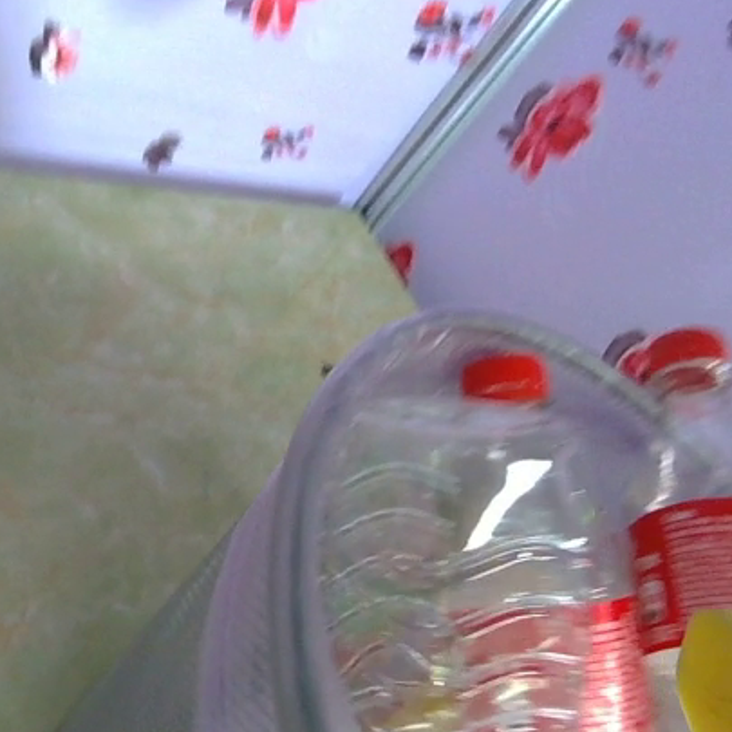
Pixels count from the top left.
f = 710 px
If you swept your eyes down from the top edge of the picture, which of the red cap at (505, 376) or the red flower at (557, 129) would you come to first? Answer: the red flower
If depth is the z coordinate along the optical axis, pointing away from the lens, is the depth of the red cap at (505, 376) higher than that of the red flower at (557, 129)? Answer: no
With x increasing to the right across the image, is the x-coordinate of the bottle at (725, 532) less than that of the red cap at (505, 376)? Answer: no
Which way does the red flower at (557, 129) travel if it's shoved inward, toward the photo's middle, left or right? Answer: left
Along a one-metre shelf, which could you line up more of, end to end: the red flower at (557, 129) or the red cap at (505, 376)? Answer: the red cap
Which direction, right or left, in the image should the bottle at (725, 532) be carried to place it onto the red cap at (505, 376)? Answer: left
